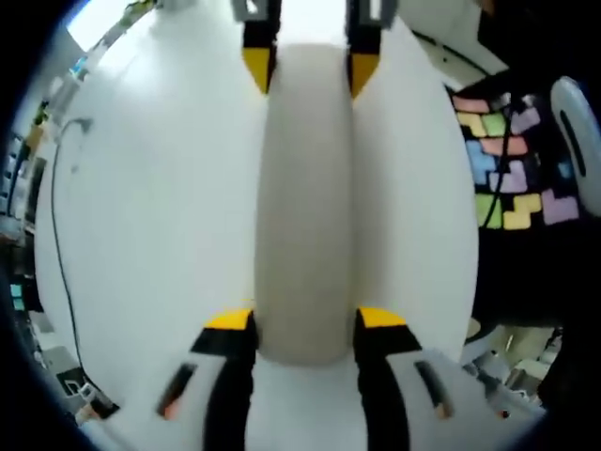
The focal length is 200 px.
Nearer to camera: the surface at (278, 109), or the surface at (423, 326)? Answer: surface at (278, 109)
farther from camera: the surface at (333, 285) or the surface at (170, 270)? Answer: surface at (170, 270)
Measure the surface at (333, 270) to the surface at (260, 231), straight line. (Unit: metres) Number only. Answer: 0.040
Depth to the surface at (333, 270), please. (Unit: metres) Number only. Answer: 0.089
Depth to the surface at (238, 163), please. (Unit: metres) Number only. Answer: 0.137
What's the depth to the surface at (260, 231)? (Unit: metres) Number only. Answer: 0.096
